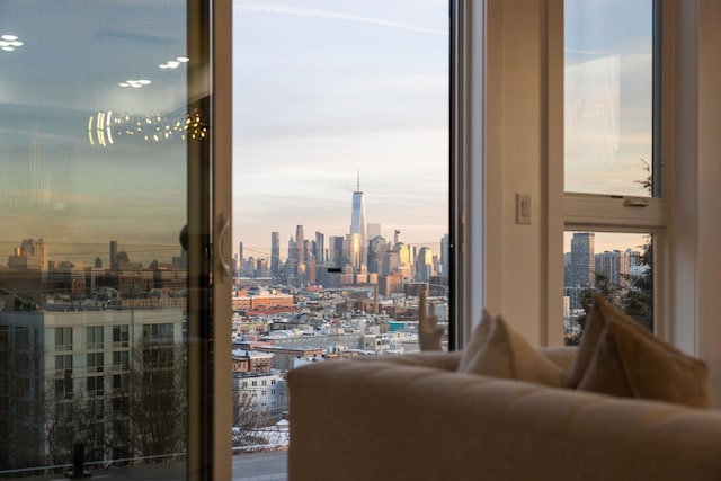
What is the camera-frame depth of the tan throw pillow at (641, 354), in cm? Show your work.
Edge pixels: (572, 364), (711, 405)
True span across the view: about 25.7 cm
Span in the image = sqrt((711 - 572)^2 + (405 - 364)^2) = 145 px
Focal length: about 960 px
Depth = focal length * true span / span in the image = 960 * 25.7 / 145 = 170.2 cm
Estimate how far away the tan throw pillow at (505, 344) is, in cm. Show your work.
Edge pixels: (460, 360), (567, 376)
True span across the view: about 21.9 cm
Span in the image = sqrt((567 - 460)^2 + (376 - 360)^2) = 108 px
Depth = focal length * true span / span in the image = 960 * 21.9 / 108 = 194.7 cm
